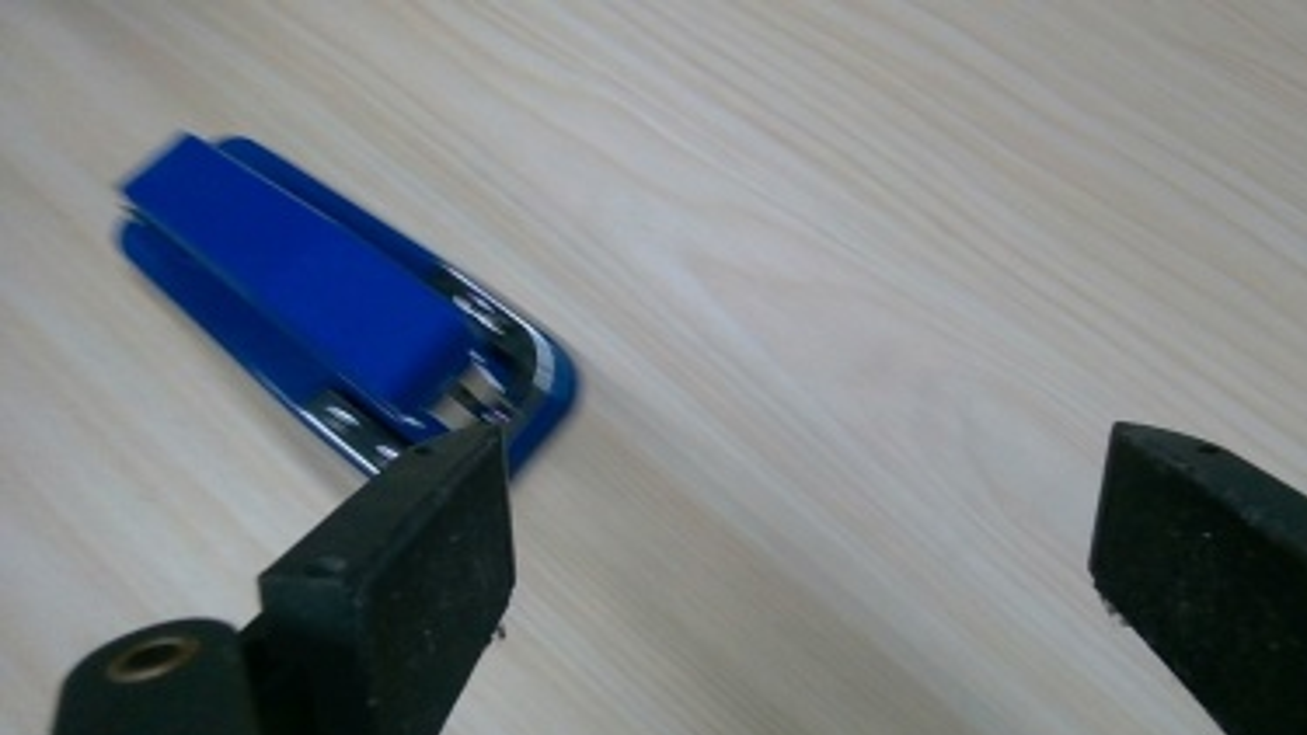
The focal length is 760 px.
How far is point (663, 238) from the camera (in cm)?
22.4
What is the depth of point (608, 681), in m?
0.185
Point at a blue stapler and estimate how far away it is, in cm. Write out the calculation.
Position in the image: (392, 353)
Edge pixels: (136, 174), (527, 453)
Apparent size = sqrt((527 - 136)^2 + (453 - 174)^2) = 480 px
Real size ≈ 12.5 cm
Distance from the camera = focal length * real size / apparent size = 760 * 12.5 / 480 = 19.8 cm
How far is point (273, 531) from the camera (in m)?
0.195
